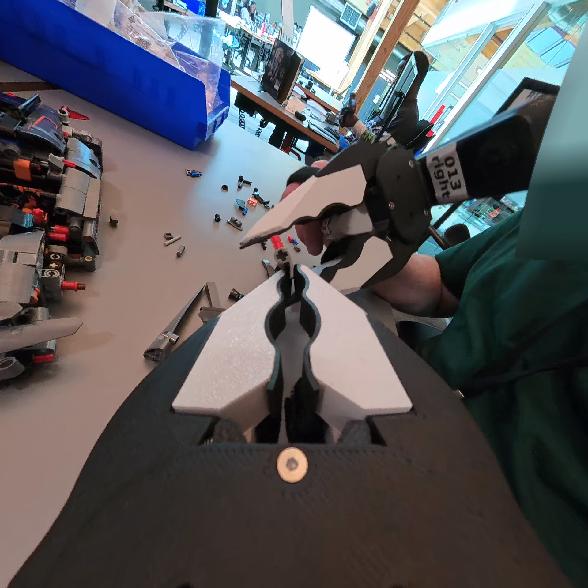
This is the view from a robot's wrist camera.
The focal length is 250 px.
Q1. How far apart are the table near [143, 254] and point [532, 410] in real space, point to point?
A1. 37.1cm

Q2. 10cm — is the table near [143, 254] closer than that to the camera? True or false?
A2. false

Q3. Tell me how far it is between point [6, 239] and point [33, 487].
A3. 13.3cm

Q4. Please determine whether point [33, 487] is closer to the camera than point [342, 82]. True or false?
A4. true

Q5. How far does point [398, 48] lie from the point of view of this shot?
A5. 470.0cm

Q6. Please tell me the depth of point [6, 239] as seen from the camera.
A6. 14.1cm

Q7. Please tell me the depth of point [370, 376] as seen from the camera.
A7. 7.2cm

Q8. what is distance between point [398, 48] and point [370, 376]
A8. 688.5cm

